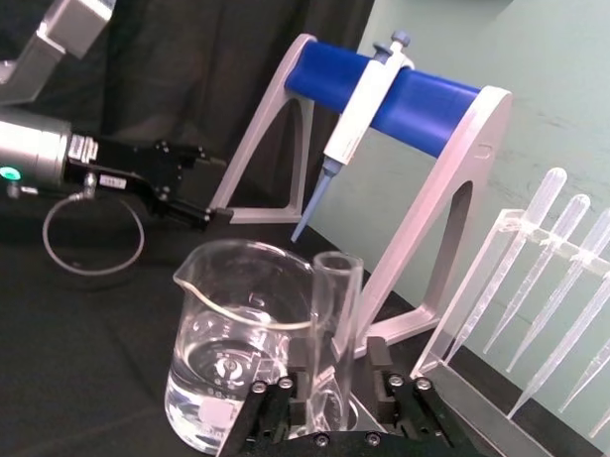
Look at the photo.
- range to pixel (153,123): 80 centimetres
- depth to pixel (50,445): 24 centimetres
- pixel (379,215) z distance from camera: 93 centimetres
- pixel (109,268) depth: 40 centimetres
